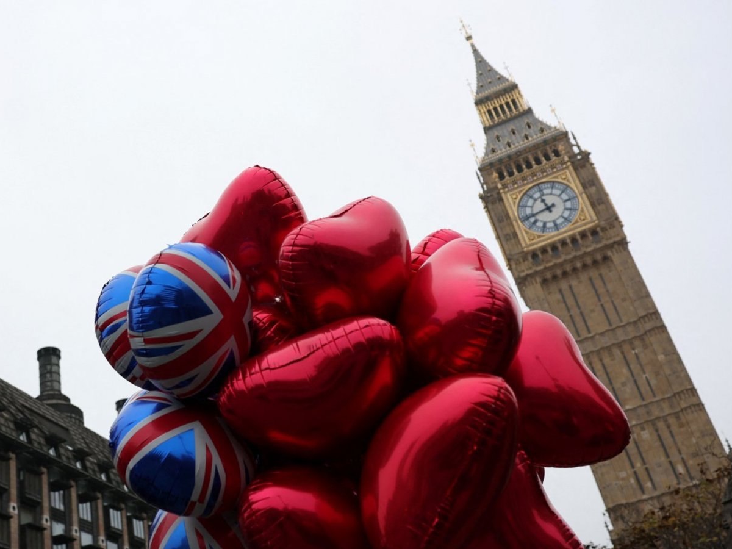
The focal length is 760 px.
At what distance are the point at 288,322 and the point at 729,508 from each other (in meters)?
9.01

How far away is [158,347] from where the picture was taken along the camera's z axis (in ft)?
12.6

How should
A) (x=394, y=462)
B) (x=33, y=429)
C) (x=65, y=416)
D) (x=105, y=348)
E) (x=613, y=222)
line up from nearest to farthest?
(x=394, y=462), (x=105, y=348), (x=33, y=429), (x=65, y=416), (x=613, y=222)

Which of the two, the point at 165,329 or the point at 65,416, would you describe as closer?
the point at 165,329

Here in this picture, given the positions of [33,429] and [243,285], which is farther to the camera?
[33,429]

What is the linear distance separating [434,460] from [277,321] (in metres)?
1.39

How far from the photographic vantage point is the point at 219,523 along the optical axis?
423 centimetres

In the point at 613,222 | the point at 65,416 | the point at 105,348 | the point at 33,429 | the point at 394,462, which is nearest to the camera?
the point at 394,462

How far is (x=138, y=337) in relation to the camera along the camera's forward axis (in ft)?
12.7

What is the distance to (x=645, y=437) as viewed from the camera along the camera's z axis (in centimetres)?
5318

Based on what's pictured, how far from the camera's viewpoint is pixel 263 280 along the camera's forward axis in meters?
4.88

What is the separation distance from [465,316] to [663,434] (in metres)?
53.9

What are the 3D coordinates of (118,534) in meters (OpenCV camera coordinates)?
(-13.24, 13.87, 39.88)

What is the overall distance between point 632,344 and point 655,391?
358cm

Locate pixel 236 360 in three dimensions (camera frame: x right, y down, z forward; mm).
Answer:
(-714, 472, 4149)

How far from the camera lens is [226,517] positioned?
13.8 feet

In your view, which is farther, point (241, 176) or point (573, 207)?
point (573, 207)

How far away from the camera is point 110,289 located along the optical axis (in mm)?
4568

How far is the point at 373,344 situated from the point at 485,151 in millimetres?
62490

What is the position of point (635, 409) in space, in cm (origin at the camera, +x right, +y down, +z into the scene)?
(1875, 939, 5423)

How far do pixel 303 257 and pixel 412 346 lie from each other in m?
0.77

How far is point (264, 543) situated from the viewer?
3717 mm

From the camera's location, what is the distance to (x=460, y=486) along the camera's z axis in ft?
11.8
